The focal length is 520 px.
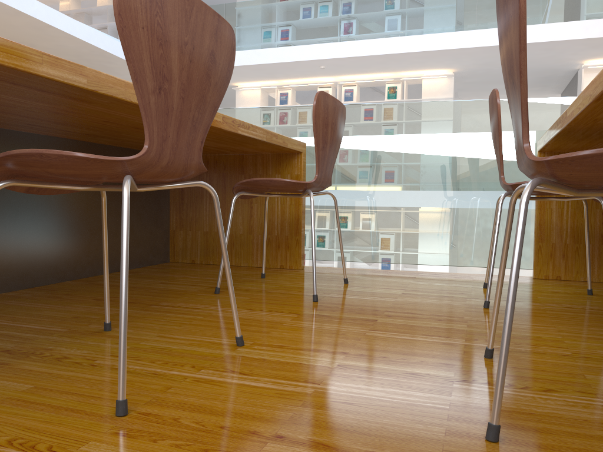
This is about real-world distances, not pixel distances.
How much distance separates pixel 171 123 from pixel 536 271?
6.21ft

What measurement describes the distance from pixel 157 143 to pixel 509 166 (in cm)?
188

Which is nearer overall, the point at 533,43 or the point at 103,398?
the point at 103,398

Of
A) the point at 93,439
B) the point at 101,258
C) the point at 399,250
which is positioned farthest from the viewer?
the point at 399,250

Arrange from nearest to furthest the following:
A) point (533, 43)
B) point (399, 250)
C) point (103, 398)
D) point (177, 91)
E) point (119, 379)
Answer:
1. point (119, 379)
2. point (103, 398)
3. point (177, 91)
4. point (399, 250)
5. point (533, 43)

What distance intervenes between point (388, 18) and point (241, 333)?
6768 millimetres

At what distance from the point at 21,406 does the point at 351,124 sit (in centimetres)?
200

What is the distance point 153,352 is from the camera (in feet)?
3.65

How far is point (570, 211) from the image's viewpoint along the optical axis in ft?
7.35

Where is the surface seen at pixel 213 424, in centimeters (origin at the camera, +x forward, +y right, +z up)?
(76, -13, -29)

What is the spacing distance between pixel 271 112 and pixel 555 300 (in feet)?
5.11

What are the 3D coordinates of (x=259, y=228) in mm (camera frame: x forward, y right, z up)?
(2545, -202, -13)

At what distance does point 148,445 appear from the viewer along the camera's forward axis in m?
0.69

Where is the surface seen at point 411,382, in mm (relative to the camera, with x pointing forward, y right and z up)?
(946, 200, -284)

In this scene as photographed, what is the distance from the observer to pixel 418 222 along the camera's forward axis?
2468 millimetres

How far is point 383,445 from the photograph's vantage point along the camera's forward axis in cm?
70

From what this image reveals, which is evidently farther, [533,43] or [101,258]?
[533,43]

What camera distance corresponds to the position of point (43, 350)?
111cm

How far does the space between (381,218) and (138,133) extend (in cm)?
121

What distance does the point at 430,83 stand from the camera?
8058 millimetres

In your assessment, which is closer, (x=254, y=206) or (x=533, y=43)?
(x=254, y=206)

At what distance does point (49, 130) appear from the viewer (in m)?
1.79

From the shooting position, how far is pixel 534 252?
7.52ft
